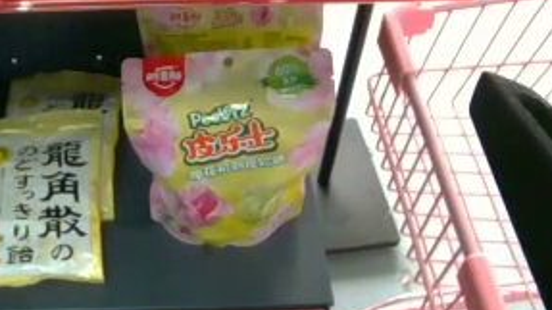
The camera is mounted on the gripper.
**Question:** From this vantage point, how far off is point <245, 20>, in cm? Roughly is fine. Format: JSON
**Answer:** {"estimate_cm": 57}

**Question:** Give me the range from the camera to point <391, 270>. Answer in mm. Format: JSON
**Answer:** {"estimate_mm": 1177}

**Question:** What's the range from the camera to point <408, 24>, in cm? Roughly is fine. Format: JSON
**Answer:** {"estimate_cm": 54}

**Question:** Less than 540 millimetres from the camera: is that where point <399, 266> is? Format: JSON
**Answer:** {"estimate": false}

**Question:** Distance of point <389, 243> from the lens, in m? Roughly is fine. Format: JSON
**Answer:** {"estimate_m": 1.21}

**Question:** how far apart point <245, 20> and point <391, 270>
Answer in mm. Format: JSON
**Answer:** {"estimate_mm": 729}

